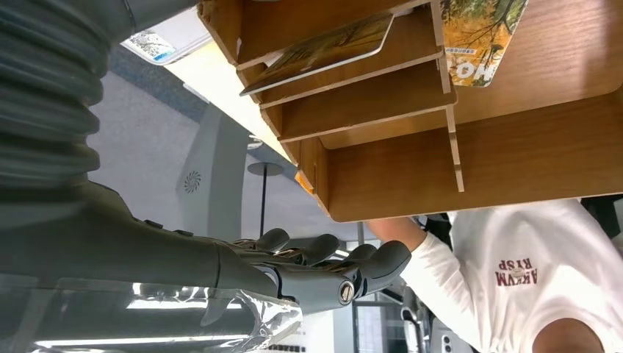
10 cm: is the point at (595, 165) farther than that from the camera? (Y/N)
Y
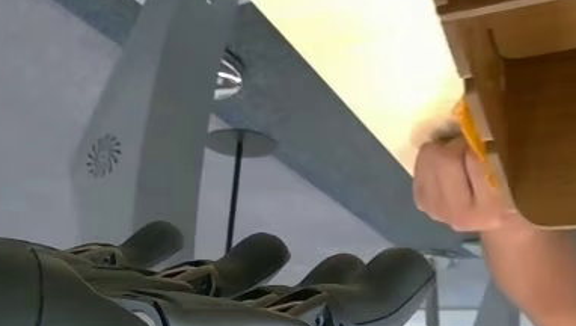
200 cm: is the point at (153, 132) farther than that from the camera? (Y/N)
N
